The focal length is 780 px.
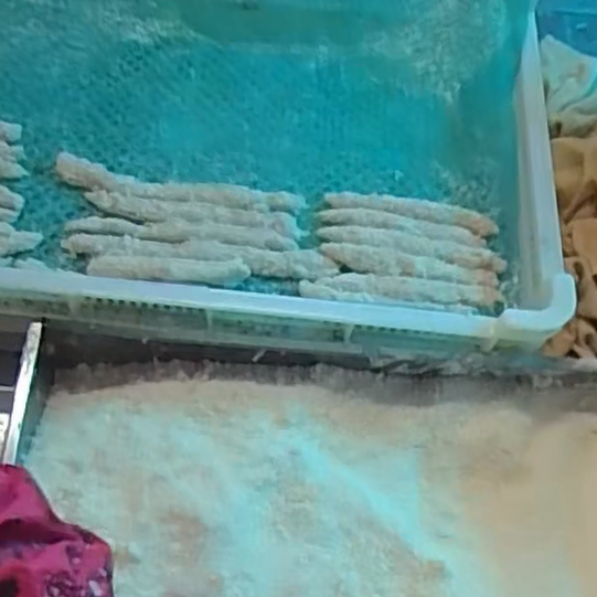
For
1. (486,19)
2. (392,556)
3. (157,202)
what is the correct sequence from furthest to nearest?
1. (486,19)
2. (157,202)
3. (392,556)

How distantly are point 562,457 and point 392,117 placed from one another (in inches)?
13.05

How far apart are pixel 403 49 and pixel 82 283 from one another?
1.287 feet

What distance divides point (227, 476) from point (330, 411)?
96 millimetres

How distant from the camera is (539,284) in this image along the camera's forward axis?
0.570 meters

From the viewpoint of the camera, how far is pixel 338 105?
71.6cm

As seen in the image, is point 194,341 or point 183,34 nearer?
point 194,341

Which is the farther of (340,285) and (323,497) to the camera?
(340,285)

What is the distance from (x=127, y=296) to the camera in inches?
21.03

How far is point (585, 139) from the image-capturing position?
0.755 meters

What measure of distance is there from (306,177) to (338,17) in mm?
216

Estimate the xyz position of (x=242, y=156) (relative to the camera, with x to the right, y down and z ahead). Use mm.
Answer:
(-49, -120, 668)

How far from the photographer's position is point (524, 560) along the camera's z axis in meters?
0.487

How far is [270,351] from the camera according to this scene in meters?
0.552

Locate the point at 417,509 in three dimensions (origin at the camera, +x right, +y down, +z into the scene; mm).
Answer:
(79, 141, 517)

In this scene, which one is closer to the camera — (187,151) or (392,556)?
(392,556)

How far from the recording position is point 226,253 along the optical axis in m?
0.589

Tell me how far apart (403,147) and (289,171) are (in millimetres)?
101

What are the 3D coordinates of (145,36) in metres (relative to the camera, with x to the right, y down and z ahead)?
(-0.148, -0.249, 0.755)

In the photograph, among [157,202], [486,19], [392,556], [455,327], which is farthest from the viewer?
[486,19]

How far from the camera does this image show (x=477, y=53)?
2.375ft

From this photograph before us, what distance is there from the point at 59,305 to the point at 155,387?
3.69 inches

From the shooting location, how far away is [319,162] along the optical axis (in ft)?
2.164
